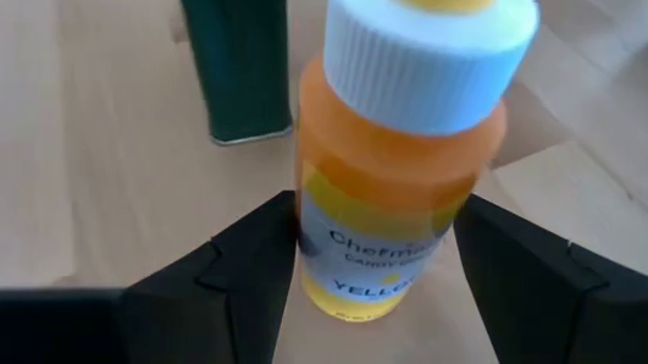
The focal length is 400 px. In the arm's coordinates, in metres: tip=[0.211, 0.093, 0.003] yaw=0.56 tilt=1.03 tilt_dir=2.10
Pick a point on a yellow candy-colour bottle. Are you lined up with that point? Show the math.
Yellow candy-colour bottle: pixel (433, 15)
Where the gripper would land if it went straight down: (371, 244)
Offset right in the image ≈ -0.003 m
Offset up in the image ≈ -0.008 m (as if seen from straight overhead; perspective puts the point's pixel above the landing spot)
Image right, in the arm's axes = (cos(yaw), sin(yaw)) = (cos(0.56), sin(0.56)) = (0.847, 0.531)
Image up, in the arm's axes = (-sin(yaw), cos(yaw)) = (-0.531, 0.847)
Move = offset right × image right + offset up × image up = -0.003 × (0.847, 0.531) + (-0.008) × (-0.531, 0.847) = (0.002, -0.008) m
Goal = tip + move = (0.211, 0.093) + (0.002, -0.008) = (0.213, 0.085) m
Distance to move = √(0.002² + (-0.008)²) = 0.008 m
Lined up (within 0.02 m)? 0.008 < 0.02, so yes
